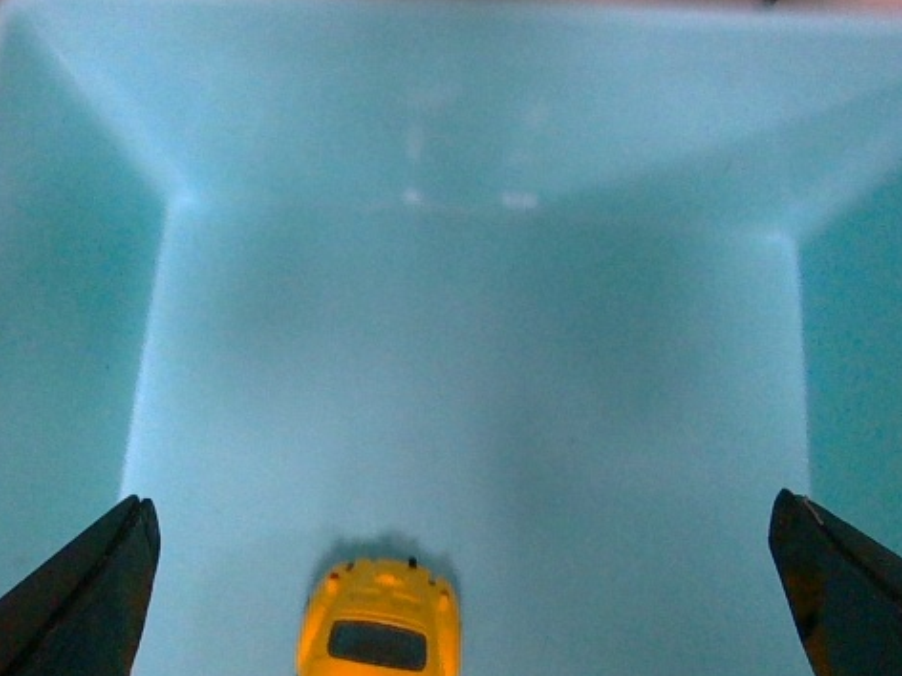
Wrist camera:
> In which lateral direction, left or right, does the teal bin near (495, 291) sit relative to the gripper?
right
> What's the depth to the teal bin near (495, 291)? Answer in cm. Digits only.
24.9
